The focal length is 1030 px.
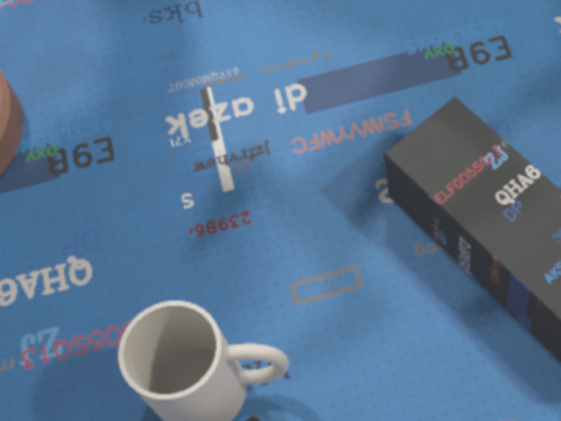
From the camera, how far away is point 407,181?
727 millimetres

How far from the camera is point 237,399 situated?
719 millimetres

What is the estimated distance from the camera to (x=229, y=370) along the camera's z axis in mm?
685

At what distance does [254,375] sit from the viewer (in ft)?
2.343
